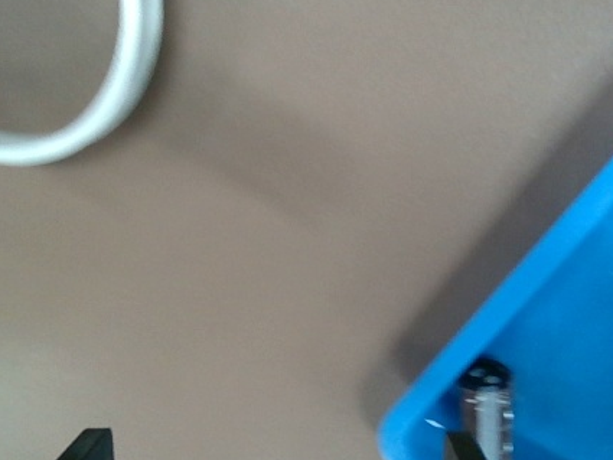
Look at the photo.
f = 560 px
Which one's further back, the spot at pixel <597, 46> or the spot at pixel <101, 228>?
the spot at pixel <101, 228>
What's the camera's distance to the spot at pixel <408, 329> in millimetres?
about 308 mm
depth from camera for the spot at pixel <192, 387>
Answer in millimetres.
about 350 mm
Please tell me the depth of the spot at pixel <452, 284> as seen from the camera. Answer in millimetres.
about 293 mm
How far from the camera would you say the spot at pixel <120, 114> is in millimetres?
about 267 mm
